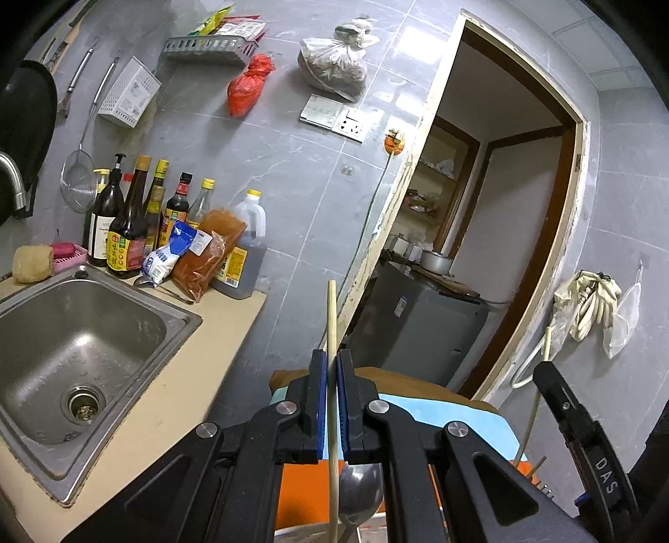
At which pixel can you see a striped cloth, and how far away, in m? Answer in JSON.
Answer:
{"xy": [451, 411], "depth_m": 0.431}

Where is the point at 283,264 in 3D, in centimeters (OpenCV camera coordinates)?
(-12.4, -6.9, 66.2)

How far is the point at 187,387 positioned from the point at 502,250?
5.231 feet

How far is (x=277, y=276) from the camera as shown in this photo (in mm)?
672

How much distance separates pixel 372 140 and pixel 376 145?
19 millimetres

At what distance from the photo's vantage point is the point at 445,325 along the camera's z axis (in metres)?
1.170

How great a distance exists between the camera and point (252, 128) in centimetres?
54.0

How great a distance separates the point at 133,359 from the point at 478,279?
1.696 m

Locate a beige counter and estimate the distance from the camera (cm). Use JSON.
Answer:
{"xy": [188, 388], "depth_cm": 28.8}

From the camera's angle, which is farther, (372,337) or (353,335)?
(353,335)

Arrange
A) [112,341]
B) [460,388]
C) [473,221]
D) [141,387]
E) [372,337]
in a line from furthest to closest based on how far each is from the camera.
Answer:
[473,221], [372,337], [460,388], [112,341], [141,387]

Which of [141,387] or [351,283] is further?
[351,283]

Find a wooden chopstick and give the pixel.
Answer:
(332, 318)

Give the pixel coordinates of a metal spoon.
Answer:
(361, 493)

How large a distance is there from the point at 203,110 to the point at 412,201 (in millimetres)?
1722

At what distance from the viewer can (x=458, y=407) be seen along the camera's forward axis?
449 millimetres

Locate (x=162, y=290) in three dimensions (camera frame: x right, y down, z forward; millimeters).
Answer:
(-364, -1, 473)

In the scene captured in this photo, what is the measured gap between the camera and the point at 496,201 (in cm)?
140.0

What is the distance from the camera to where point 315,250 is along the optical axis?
65.7 cm

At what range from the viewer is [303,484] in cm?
22.2

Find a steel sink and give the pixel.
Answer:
(75, 347)

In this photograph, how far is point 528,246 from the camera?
104.6cm
